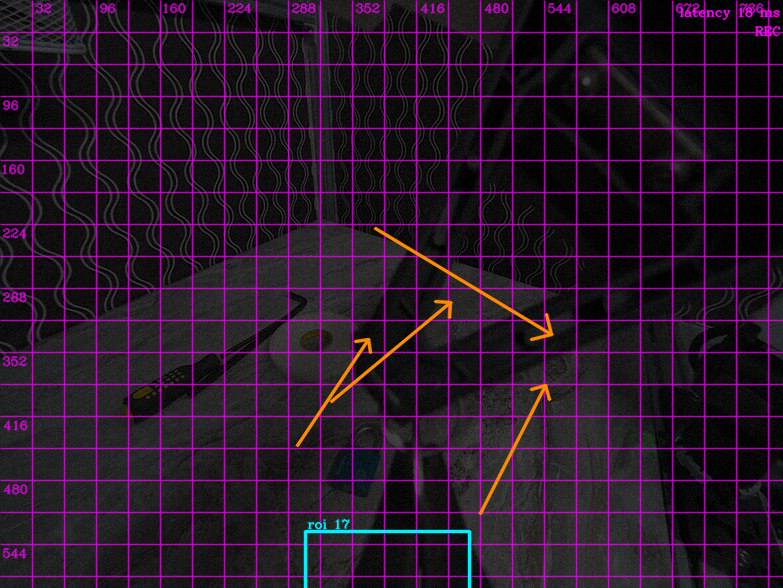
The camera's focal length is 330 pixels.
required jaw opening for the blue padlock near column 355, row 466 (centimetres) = 3.7
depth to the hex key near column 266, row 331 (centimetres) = 45.7
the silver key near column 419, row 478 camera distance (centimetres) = 7.9
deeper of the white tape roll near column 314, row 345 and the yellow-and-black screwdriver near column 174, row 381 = white tape roll
